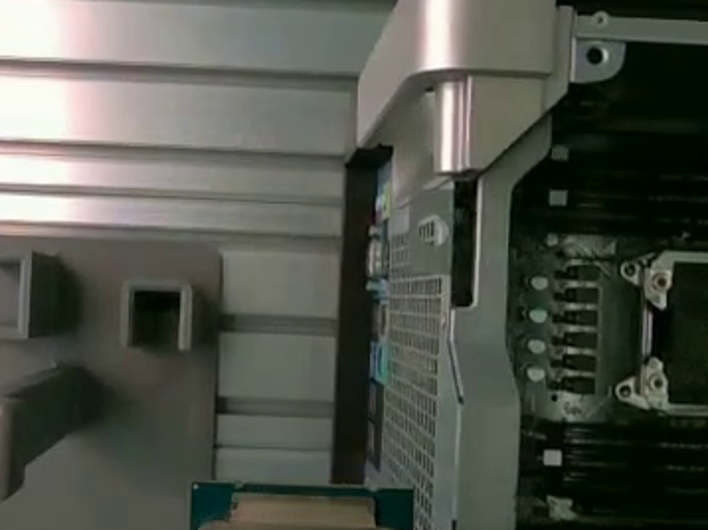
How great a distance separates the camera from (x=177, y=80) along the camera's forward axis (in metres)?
0.376

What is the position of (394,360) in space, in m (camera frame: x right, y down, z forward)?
(0.015, 0.038, 0.310)

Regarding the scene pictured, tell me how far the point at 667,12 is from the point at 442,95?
6.4 centimetres

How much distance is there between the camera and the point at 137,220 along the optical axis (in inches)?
14.58

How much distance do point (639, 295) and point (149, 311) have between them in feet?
0.741

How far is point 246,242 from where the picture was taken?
0.378 meters

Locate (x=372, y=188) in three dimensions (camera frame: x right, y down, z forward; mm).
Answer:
(8, -35, 367)

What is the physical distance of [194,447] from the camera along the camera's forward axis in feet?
1.195

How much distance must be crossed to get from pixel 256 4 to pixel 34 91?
0.116 m

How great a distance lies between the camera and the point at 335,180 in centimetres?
38.4

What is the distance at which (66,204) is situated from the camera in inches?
14.43

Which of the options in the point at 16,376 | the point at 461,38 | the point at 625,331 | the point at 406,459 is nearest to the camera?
the point at 461,38

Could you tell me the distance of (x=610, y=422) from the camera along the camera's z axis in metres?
0.375

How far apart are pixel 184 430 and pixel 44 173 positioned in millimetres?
142

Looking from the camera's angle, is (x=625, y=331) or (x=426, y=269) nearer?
(x=426, y=269)

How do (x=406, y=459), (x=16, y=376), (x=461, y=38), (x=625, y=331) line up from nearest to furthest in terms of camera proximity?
(x=461, y=38) → (x=406, y=459) → (x=16, y=376) → (x=625, y=331)

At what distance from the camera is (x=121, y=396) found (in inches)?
14.19

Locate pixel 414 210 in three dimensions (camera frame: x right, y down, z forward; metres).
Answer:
(0.020, -0.019, 0.282)

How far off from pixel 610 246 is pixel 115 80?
0.247m

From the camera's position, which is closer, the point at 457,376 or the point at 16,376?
the point at 457,376

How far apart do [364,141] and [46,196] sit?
16.0 centimetres

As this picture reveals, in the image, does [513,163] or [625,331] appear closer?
[513,163]

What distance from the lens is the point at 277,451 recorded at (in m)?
0.375
